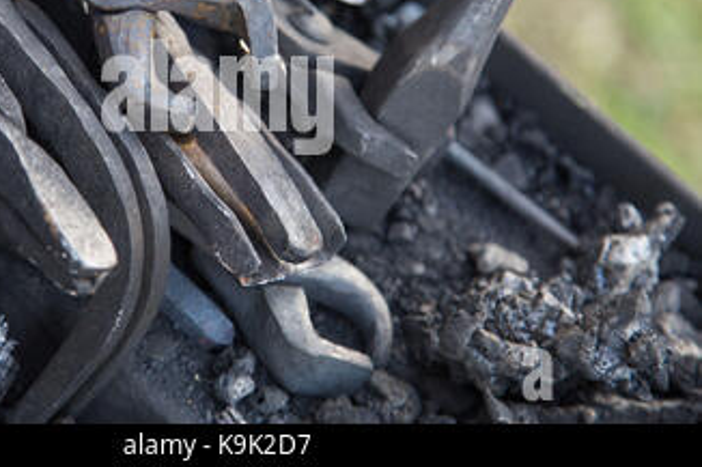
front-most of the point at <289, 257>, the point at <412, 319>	The point at <289, 257>.
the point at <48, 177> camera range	50.5cm.
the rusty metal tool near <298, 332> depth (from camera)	56.5cm.
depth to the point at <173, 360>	58.2cm.
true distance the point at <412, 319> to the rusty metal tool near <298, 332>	6.0cm.
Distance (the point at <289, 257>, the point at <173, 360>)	8.6cm.
